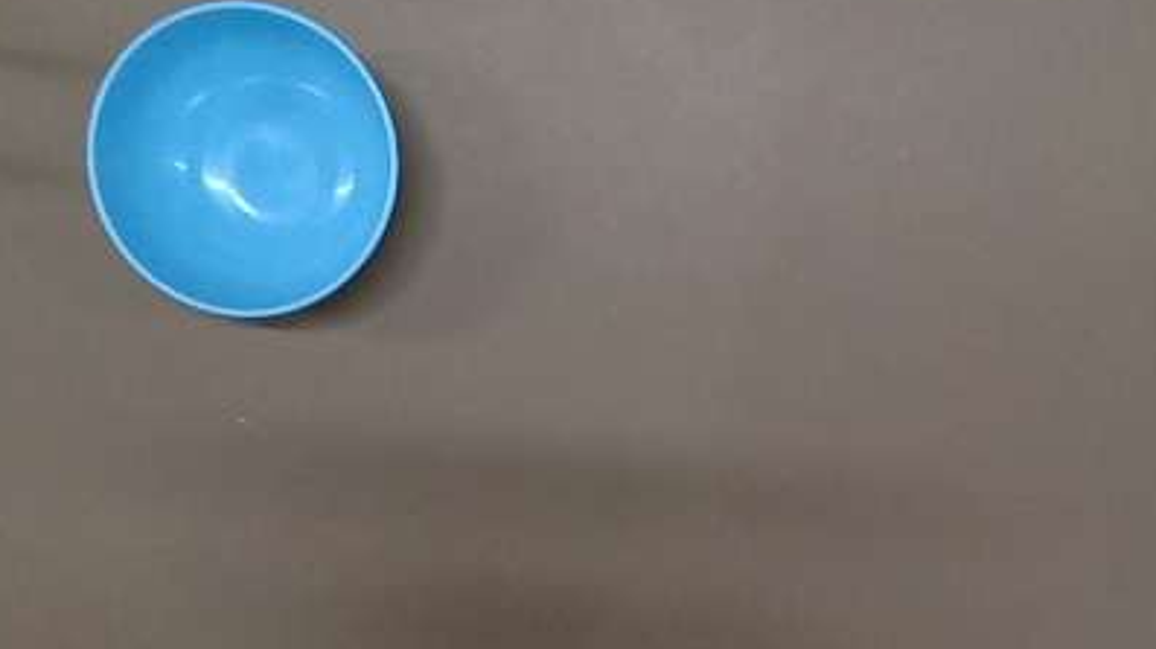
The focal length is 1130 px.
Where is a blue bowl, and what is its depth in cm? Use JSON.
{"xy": [240, 129], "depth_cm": 51.7}
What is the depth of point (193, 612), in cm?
56.5
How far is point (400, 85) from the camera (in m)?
0.531
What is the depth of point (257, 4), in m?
0.526
